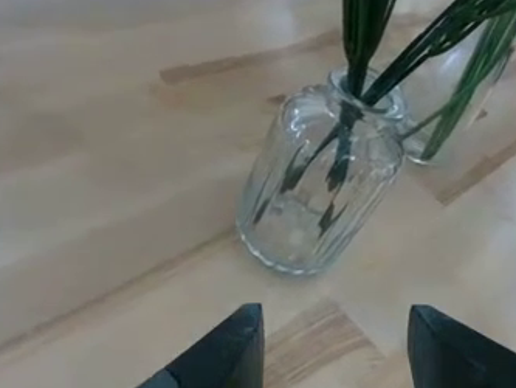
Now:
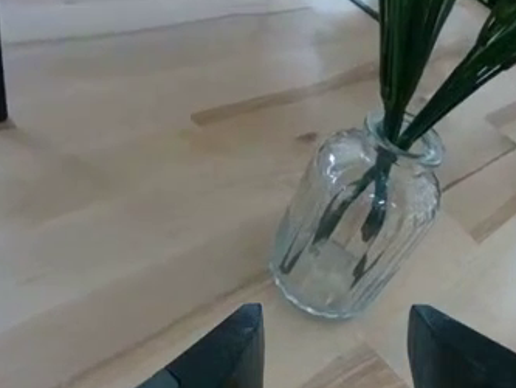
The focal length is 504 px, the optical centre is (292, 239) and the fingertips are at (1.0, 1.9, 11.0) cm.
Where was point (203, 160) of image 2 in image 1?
[171, 117]
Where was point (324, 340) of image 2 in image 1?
[288, 295]
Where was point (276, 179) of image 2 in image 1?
[245, 137]
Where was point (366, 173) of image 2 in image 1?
[330, 128]
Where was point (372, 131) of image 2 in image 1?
[336, 85]
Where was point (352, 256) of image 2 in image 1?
[315, 212]
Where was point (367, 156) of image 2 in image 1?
[331, 110]
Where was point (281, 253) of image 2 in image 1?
[247, 209]
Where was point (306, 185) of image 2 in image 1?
[270, 139]
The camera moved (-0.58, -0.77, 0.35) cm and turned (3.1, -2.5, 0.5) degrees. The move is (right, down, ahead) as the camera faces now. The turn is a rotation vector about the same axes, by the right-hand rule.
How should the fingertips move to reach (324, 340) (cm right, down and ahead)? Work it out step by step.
Match in image 1: (288, 295)
Lens distortion: small
With the camera's turn undone = (288, 295) rotated by (-3.1, 2.5, -0.5) degrees = (311, 323)
Shift in y = 323 − 340 = -17 px
Pixels from centre = 323 − 239 = 84 px
Depth = (focal length × move down − pixels from centre × move ahead) / shift = (504 × (-0.77) − 84 × 0.35) / (-17) = (-388.08 − 29.4) / (-17) = -417.48 / (-17) = 24.6 cm
Right of the camera = (x − centre x) × depth / focal length = (324 − 292) × 24.6 / 504 = 1.6 cm
Down from the camera = (y − centre y) × depth / focal length = (340 − 239) × 24.6 / 504 = 4.9 cm
From the fingertips = (right, down, depth) − fingertips = (1.6, 4.9, 24.6) − (1.0, 1.9, 11.0) = (0.6, 3.0, 13.6) cm
Between the fingers? no
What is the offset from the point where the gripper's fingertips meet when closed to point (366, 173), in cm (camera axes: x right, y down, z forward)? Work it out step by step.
Match in image 1: (330, 128)
Lens distortion: small
With the camera's turn undone = (330, 128) rotated by (-3.1, 2.5, -0.5) degrees = (351, 155)
Shift in y = 155 − 173 = -18 px
Pixels from centre = 155 − 239 = -84 px
Depth = (focal length × move down − pixels from centre × move ahead) / shift = (504 × (-0.77) − (-84) × 0.35) / (-18) = (-388.08 − (-29.4)) / (-18) = -358.68 / (-18) = 19.9 cm
Right of the camera = (x − centre x) × depth / focal length = (366 − 292) × 19.9 / 504 = 2.9 cm
Down from the camera = (y − centre y) × depth / focal length = (173 − 239) × 19.9 / 504 = -2.6 cm
From the fingertips = (right, down, depth) − fingertips = (2.9, -2.6, 19.9) − (1.0, 1.9, 11.0) = (1.9, -4.5, 8.9) cm
Between the fingers? no
